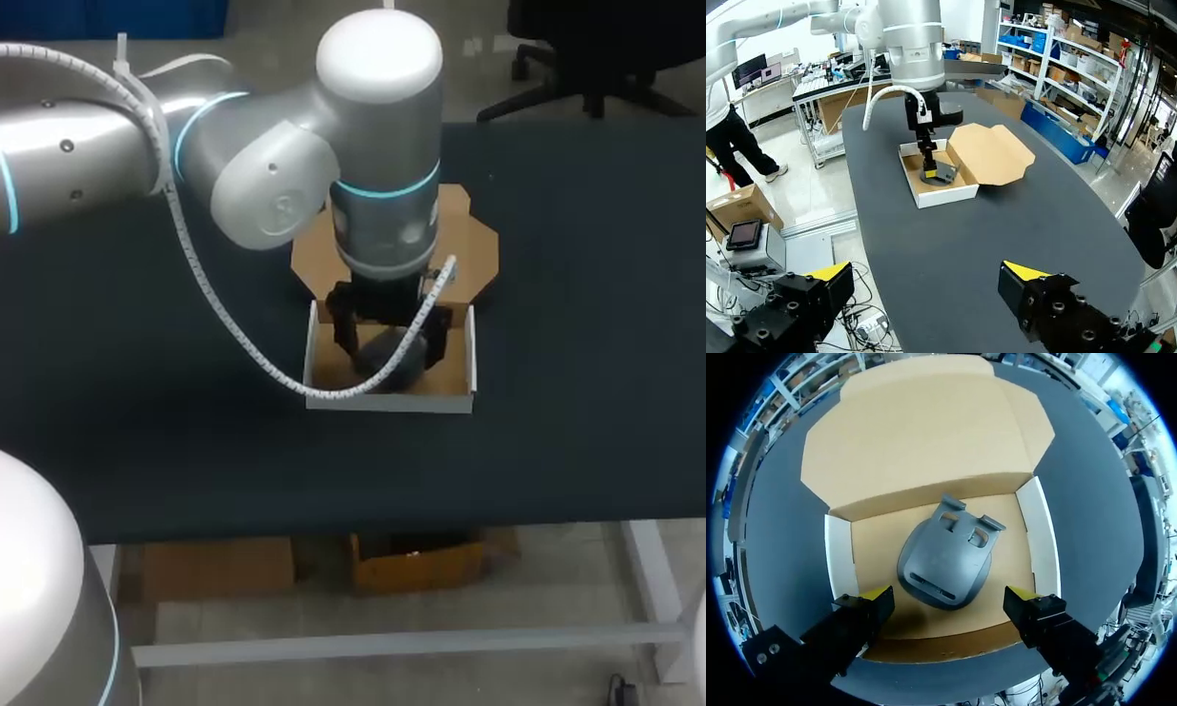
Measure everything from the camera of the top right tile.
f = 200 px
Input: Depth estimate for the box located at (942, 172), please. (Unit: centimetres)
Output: Along the camera's viewing axis, the box located at (942, 172) is 49.2 cm out.
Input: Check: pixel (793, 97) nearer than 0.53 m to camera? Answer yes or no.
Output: no
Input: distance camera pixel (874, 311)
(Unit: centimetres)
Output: From the lens, pixel (874, 311) is about 80.3 cm away.
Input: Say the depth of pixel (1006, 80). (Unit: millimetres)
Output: Relative to the camera, pixel (1006, 80) sits at a depth of 3379 mm.
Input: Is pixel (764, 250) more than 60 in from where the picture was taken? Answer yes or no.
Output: no
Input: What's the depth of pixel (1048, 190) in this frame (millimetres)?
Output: The depth of pixel (1048, 190) is 522 mm.
